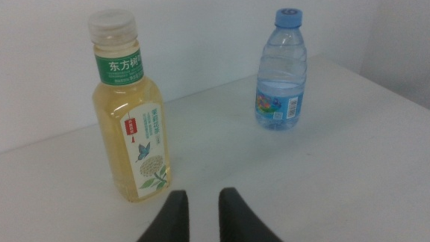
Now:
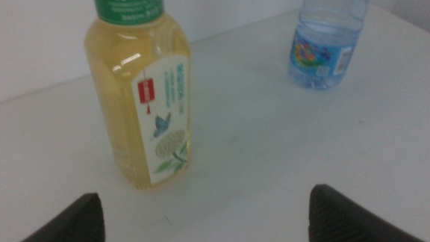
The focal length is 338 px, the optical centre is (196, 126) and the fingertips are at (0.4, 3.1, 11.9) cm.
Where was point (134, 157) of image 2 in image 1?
[125, 176]
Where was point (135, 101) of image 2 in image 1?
[123, 133]
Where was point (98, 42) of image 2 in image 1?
[101, 97]
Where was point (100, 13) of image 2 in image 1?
[102, 79]
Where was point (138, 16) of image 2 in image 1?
[125, 79]
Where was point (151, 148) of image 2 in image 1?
[136, 168]
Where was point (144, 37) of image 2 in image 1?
[130, 92]
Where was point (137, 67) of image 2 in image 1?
[124, 111]
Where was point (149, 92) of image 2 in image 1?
[133, 127]
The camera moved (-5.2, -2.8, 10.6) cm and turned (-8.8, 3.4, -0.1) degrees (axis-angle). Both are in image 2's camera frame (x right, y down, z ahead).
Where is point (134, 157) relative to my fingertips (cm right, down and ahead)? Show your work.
Same point in image 1: (125, 176)
Lens distortion: small
Without the rotation = (125, 176) rotated by (8.8, -3.4, 0.1) degrees = (105, 124)
Disparity in y = 124 − 157 = -33 px
Pixels from centre = 124 − 126 = -2 px
Depth = (focal length × move down − pixels from centre × move ahead) / disparity = (338 × (-2.8) − (-2) × 10.6) / (-33) = (-946.4 − (-21.2)) / (-33) = -925.2 / (-33) = 28.0 cm
Right of the camera = (x − centre x) × depth / focal length = (134 − 196) × 28.0 / 338 = -5.1 cm
Down from the camera = (y − centre y) × depth / focal length = (157 − 126) × 28.0 / 338 = 2.6 cm
Offset = (right, down, depth) − fingertips = (-5.1, 2.6, 28.0) − (0.4, 3.1, 11.9) = (-5.5, -0.5, 16.1) cm
Between the fingers? no
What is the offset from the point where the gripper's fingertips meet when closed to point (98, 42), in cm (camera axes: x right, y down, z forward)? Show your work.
Same point in image 1: (101, 97)
Lens distortion: small
Without the rotation = (101, 97) rotated by (8.8, -3.4, 0.1) degrees = (76, 42)
Disparity in x = 76 − 98 = -22 px
Pixels from centre = 76 − 196 = -120 px
Depth = (focal length × move right − pixels from centre × move ahead) / disparity = (338 × (-5.2) − (-120) × 10.6) / (-22) = (-1757.6 − (-1272)) / (-22) = -485.6 / (-22) = 22.1 cm
Right of the camera = (x − centre x) × depth / focal length = (98 − 196) × 22.1 / 338 = -6.4 cm
Down from the camera = (y − centre y) × depth / focal length = (42 − 126) × 22.1 / 338 = -5.5 cm
Offset = (right, down, depth) − fingertips = (-6.4, -5.5, 22.1) − (0.4, 3.1, 11.9) = (-6.8, -8.6, 10.2) cm
Between the fingers? no
